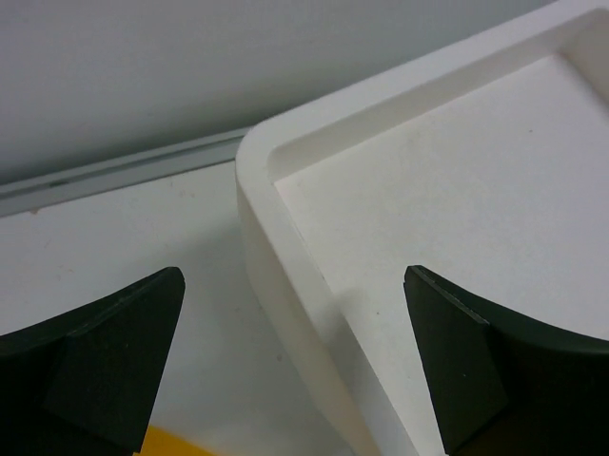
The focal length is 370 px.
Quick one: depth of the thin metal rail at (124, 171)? I'd say 44.9cm.
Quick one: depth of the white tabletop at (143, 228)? I'd say 42.0cm.
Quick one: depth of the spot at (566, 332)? I'd say 7.8cm.
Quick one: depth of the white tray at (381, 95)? I'd say 18.1cm.
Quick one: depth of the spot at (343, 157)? I'd say 20.6cm.
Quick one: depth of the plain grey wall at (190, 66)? I'd say 39.0cm.
